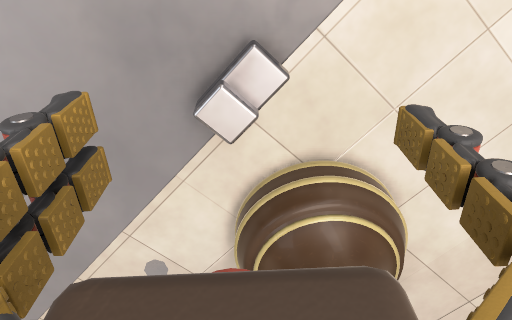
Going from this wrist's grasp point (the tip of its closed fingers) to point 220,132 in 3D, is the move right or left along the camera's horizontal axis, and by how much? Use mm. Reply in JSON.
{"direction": "left", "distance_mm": 20}

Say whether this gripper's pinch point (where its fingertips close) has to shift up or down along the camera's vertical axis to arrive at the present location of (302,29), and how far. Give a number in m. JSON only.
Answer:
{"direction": "up", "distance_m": 0.070}

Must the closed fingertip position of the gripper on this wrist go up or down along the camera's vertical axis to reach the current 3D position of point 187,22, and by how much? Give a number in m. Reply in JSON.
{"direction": "up", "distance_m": 0.073}

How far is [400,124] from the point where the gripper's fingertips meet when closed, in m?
0.066

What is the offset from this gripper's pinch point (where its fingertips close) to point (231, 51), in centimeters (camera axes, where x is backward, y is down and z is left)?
(-7.5, -5.8, 1.3)

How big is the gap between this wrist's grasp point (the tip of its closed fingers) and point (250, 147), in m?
0.950

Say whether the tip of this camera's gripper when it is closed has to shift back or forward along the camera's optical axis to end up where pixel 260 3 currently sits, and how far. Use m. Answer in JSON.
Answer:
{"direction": "forward", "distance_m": 0.061}

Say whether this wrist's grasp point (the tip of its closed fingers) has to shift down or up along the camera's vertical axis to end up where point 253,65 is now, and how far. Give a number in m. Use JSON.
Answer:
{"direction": "up", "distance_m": 0.046}

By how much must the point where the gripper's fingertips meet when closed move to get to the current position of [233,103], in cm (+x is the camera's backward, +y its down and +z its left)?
(-6.7, -2.2, 1.1)

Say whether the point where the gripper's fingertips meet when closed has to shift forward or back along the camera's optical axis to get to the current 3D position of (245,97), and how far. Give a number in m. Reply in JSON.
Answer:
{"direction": "forward", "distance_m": 0.077}

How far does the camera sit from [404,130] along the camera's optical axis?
159 mm

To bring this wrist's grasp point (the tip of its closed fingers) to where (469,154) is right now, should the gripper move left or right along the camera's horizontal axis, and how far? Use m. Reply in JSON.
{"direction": "right", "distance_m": 0.074}

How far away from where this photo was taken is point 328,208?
3.255ft

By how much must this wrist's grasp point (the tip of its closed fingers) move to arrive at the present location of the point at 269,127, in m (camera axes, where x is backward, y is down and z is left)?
(-0.918, -0.081, -0.043)

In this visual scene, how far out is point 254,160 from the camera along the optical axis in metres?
1.141

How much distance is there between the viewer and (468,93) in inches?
41.26

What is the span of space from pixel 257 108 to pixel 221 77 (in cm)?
3.1

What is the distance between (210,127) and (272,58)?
2.34 inches

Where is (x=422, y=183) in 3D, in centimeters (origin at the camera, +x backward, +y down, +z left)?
(-119.8, 7.6, -53.6)

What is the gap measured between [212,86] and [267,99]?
0.037 m
